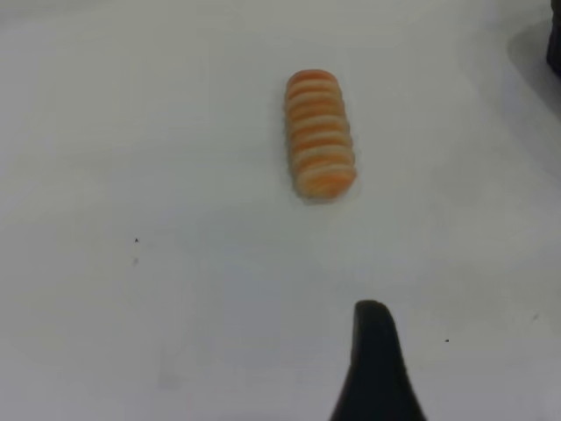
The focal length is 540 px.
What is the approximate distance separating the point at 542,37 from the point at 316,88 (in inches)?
11.93

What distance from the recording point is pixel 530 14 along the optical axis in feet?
2.174

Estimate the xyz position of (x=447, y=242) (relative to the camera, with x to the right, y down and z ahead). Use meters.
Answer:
(0.156, 0.025, 0.524)

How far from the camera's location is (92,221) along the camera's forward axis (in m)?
0.514

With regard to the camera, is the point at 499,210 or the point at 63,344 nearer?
the point at 63,344

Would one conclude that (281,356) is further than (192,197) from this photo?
No

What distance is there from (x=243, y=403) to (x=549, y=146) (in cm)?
41.3

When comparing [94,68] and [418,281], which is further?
[94,68]

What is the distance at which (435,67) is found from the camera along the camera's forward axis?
0.619 meters

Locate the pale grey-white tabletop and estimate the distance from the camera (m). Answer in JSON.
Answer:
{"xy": [158, 263], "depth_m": 0.499}

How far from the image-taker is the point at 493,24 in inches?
25.71

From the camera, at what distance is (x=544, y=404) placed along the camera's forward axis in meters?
0.464

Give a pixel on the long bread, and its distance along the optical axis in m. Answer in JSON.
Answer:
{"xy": [320, 133], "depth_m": 0.523}

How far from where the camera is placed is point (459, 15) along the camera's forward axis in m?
0.656

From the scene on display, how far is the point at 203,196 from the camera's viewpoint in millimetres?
532

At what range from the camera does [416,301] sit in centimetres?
49.7

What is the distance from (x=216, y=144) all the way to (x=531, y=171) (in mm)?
329

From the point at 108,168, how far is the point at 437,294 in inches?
13.49

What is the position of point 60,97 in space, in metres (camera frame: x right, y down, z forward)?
(-0.240, -0.126, 0.573)
